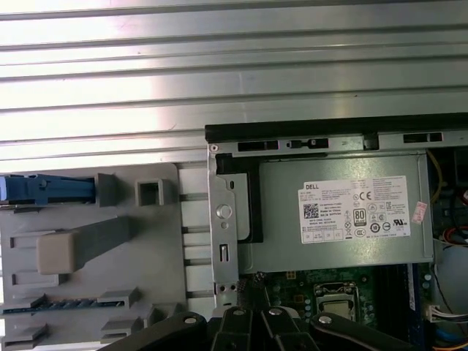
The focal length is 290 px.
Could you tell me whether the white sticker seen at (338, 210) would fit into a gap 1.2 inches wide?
No
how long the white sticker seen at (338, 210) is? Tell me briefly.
That's around 3.0 inches.
